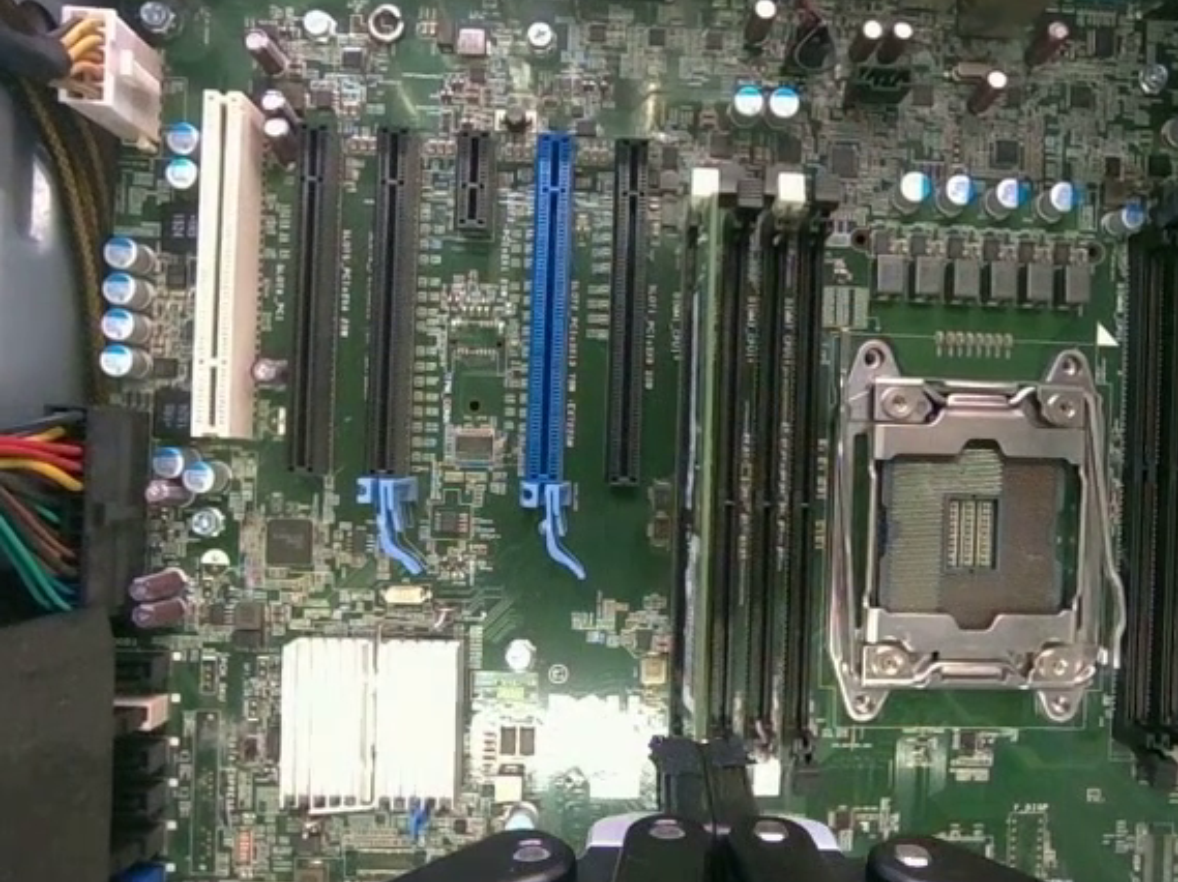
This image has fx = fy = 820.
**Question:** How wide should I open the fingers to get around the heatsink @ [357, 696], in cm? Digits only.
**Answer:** 4.5

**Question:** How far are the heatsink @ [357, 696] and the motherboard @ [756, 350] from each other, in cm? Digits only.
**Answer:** 13.9

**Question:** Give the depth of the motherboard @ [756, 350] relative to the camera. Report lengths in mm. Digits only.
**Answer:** 222

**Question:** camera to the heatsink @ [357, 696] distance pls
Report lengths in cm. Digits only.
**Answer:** 20.9

